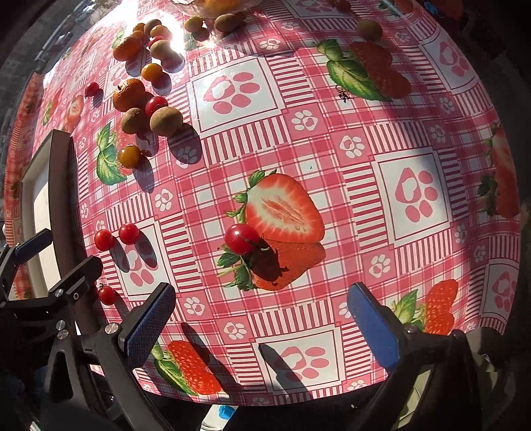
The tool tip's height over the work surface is 2cm.
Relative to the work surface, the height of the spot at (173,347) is 0cm.
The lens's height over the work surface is 15cm.
